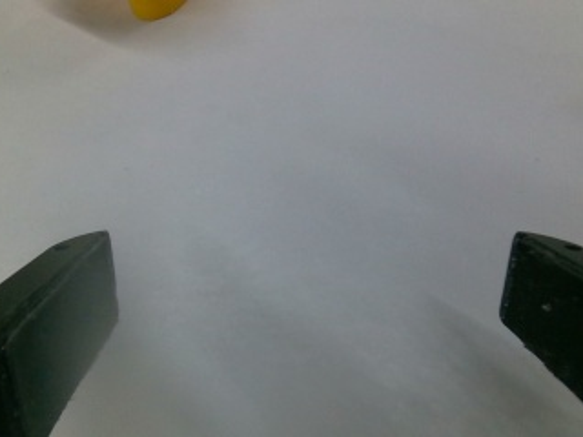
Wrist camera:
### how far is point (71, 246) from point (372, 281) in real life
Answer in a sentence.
That's roughly 0.09m.

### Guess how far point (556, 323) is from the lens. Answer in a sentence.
I'd say 0.08m.

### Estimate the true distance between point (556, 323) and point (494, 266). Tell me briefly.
About 0.05m, straight-line.

